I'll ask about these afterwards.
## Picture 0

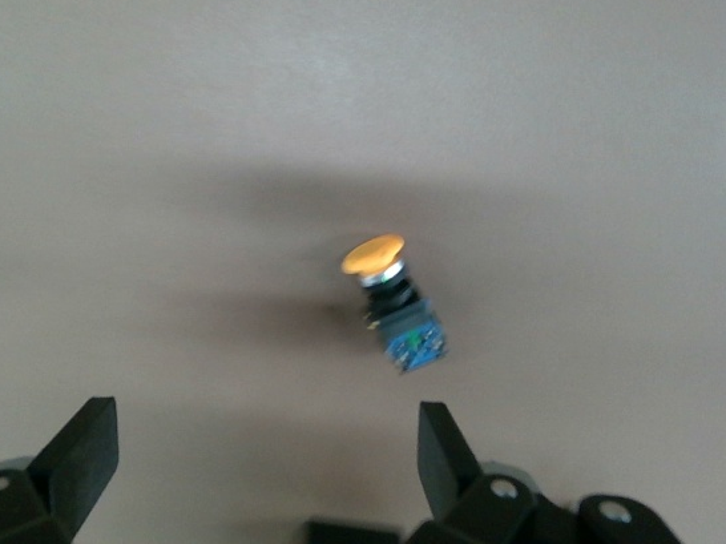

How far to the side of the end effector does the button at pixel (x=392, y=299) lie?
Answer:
right by 0.064 metres
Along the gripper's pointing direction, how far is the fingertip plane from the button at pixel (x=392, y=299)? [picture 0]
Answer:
0.146 metres
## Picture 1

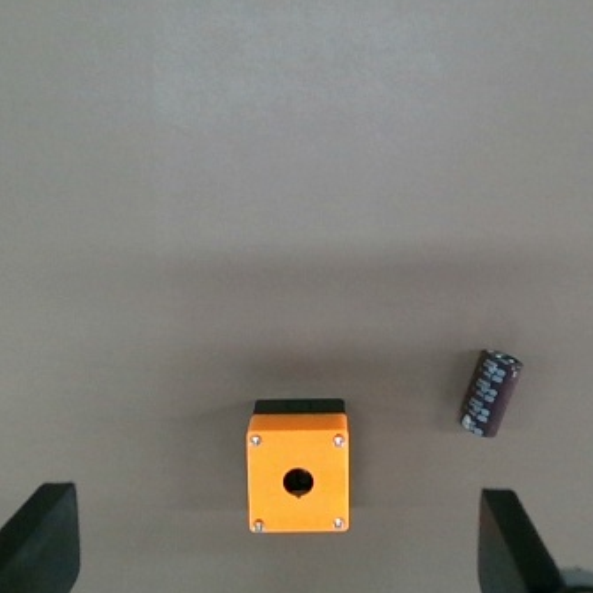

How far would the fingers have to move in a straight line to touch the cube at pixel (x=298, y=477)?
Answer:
0.361 metres
